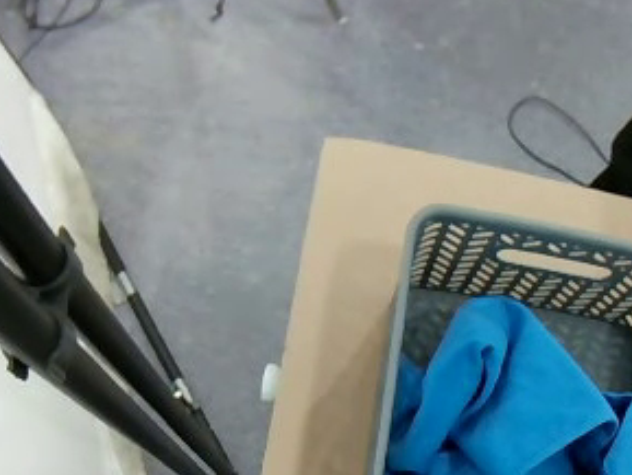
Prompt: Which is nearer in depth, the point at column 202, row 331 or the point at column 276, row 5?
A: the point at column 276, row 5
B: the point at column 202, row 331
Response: B

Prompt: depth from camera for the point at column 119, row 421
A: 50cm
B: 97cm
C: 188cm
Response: A

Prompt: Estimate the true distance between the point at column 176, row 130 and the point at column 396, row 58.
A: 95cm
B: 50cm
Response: B

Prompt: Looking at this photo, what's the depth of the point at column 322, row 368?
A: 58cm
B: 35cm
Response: A

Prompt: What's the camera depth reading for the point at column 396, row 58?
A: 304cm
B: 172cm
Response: B

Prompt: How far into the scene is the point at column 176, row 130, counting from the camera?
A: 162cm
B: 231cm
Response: A

